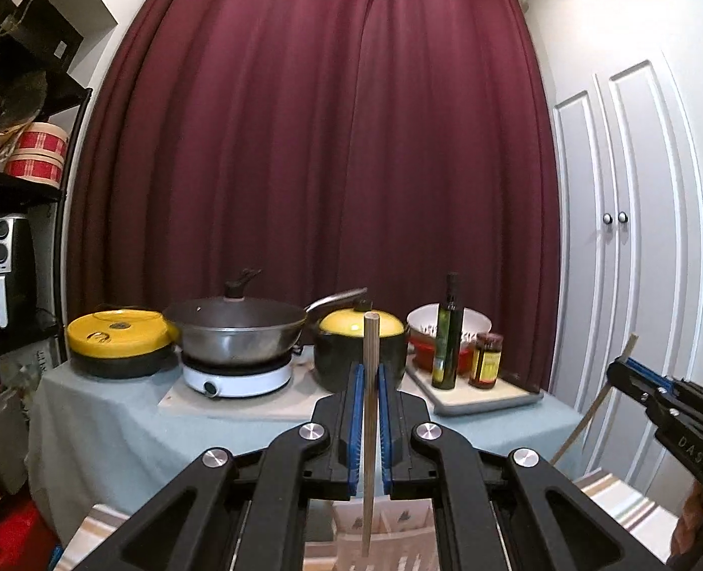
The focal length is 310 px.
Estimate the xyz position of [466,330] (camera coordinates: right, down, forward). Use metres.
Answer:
(0.328, 0.127, 0.844)

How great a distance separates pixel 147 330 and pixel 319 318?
1.420ft

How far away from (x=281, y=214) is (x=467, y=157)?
2.210 feet

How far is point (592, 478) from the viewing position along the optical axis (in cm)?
41.8

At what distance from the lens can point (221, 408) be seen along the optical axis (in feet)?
1.789

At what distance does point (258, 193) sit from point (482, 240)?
78.7 cm

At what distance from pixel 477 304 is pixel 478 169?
49.2cm

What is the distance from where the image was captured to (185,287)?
920 mm

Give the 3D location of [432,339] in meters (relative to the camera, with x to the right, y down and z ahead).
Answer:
(0.203, 0.136, 0.755)

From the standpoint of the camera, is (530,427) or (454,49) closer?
(530,427)

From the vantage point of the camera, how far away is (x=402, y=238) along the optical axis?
101.3 cm

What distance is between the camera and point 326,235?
3.358ft

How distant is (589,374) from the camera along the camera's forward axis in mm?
837

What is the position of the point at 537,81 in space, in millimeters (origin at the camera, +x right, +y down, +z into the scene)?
(729, -836, 883)

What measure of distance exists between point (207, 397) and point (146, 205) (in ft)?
2.363

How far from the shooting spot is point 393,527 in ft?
1.010

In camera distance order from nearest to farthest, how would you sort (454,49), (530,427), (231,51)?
(530,427)
(231,51)
(454,49)

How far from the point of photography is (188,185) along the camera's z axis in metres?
0.879

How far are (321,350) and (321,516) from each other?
1.159 ft

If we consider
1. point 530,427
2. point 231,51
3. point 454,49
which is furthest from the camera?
point 454,49

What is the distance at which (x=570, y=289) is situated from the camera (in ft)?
3.229

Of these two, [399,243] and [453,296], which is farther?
[399,243]

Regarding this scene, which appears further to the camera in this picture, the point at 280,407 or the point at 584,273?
the point at 584,273
